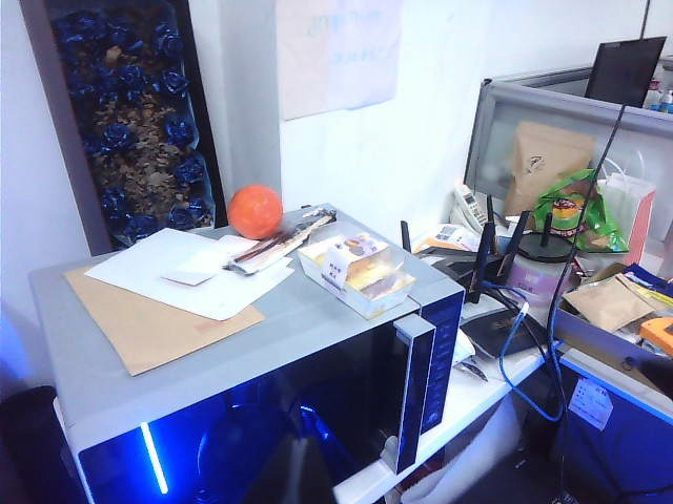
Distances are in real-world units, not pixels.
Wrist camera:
distance from pixel (536, 150) to pixel (74, 33) is roughly 39 inches
Pixel (74, 33) appears at a camera distance of 28 inches.
Relative to the camera, pixel (289, 55) sits at a depth of 32 inches.
The 3D distance between pixel (289, 55) and pixel (599, 251) comes to 31 inches.
The z-distance from the camera to pixel (88, 223) is 31 inches.
Pixel (415, 311) has a depth from the camera of 22 inches.
